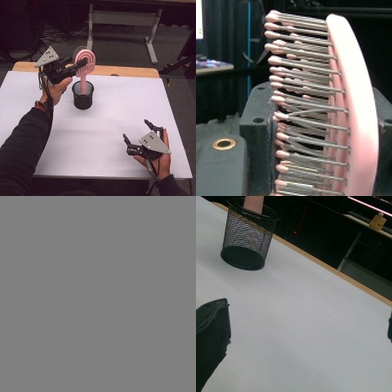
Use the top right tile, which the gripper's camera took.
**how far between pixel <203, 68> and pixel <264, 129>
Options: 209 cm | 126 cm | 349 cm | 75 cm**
126 cm

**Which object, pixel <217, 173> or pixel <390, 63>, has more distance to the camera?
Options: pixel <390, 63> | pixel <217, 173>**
pixel <390, 63>

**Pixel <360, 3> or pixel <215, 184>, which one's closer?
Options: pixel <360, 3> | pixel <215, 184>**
pixel <215, 184>

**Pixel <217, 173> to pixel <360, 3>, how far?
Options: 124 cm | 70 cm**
124 cm

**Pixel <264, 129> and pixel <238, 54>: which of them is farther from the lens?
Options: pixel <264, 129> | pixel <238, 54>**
pixel <238, 54>

